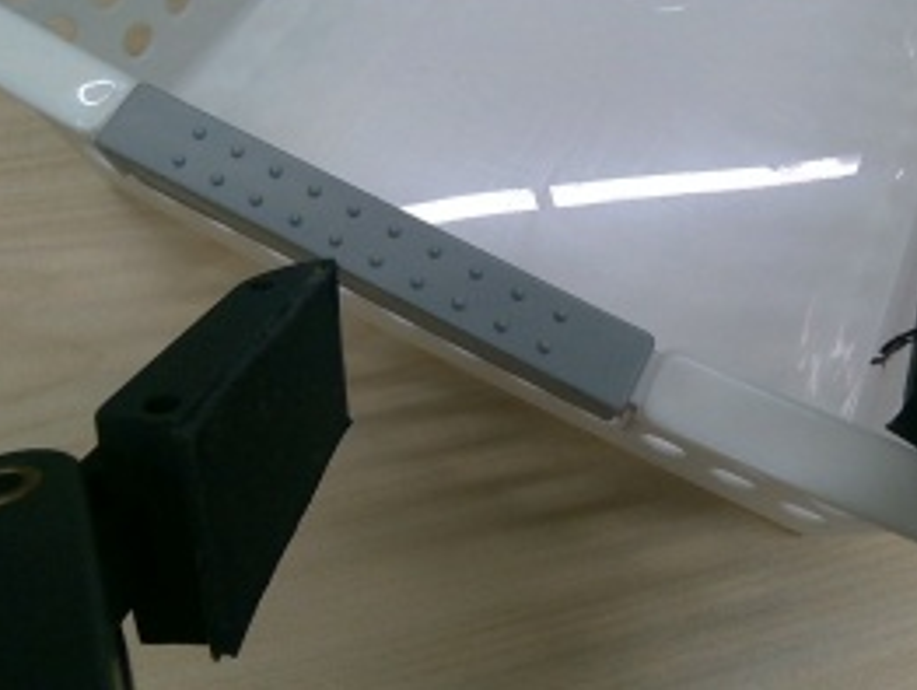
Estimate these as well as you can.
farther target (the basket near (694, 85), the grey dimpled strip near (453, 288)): basket
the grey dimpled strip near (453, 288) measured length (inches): 3
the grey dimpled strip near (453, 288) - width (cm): 1
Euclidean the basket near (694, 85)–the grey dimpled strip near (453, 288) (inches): 5
